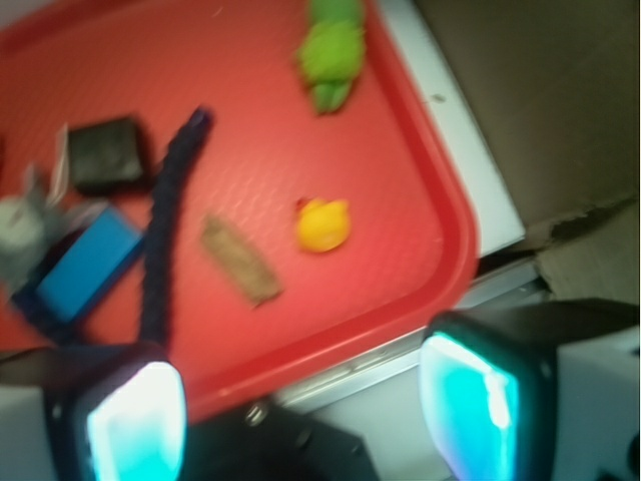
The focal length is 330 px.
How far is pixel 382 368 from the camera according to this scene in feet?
0.698

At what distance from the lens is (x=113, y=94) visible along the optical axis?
0.702 ft

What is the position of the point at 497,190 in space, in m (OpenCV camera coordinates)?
(0.143, -0.040, 0.239)

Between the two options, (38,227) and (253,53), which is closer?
(38,227)

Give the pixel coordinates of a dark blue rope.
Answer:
(165, 242)

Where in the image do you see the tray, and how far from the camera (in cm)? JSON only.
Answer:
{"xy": [441, 180], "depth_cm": 22.0}

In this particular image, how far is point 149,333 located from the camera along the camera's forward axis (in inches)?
7.47

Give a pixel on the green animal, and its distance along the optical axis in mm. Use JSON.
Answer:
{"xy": [333, 52], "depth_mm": 216}

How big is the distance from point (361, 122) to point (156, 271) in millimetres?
168

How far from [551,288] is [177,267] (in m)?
0.260

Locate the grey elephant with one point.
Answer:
[18,225]

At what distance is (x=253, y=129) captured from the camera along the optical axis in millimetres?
221

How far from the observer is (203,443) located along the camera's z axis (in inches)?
7.18

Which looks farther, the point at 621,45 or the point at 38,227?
the point at 38,227

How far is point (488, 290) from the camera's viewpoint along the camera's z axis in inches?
8.94

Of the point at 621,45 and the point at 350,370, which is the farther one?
the point at 350,370

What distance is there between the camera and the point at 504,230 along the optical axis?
0.235 meters

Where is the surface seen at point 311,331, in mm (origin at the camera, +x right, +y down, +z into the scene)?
(5, 54, 208)

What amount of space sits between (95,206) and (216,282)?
0.090 m

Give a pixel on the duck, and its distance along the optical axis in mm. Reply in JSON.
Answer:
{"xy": [323, 225], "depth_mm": 210}

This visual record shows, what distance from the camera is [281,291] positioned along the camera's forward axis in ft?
0.680

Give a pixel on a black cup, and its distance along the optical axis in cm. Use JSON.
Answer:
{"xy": [105, 152], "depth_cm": 19.5}

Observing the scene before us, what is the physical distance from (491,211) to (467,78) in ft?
0.328
